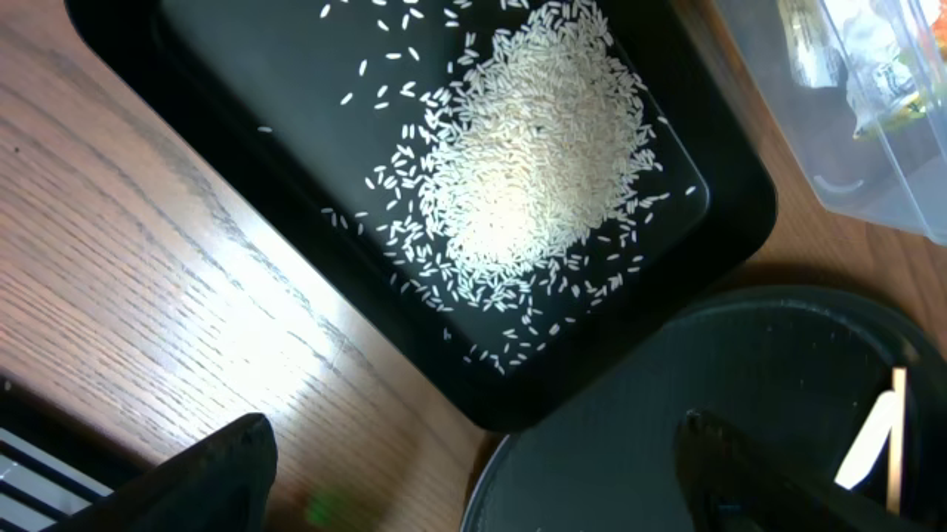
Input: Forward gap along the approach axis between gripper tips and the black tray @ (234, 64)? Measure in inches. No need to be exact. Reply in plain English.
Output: Around 6 inches to go.
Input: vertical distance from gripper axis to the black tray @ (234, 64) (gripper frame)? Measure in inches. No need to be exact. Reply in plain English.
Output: Moving 2 inches up aligns it.
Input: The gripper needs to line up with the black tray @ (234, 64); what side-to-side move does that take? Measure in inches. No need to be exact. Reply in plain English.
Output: Approximately 4 inches to the left.
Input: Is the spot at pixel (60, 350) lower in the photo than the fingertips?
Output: No.
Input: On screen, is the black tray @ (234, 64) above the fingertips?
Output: Yes.
